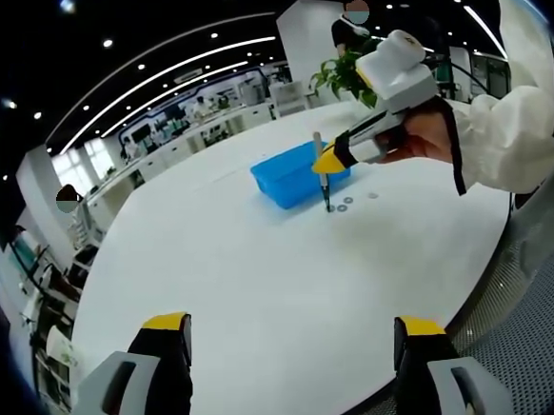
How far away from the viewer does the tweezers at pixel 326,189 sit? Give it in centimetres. About 27.3 cm.
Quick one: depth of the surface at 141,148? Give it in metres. Looks like 4.384 m.
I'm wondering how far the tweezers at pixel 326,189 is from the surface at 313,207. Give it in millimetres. ~54 mm
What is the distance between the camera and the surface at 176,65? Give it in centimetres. That's 333.7 cm.
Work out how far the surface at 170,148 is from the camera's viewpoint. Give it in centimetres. 232.7 cm from the camera.
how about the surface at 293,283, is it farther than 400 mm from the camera nope
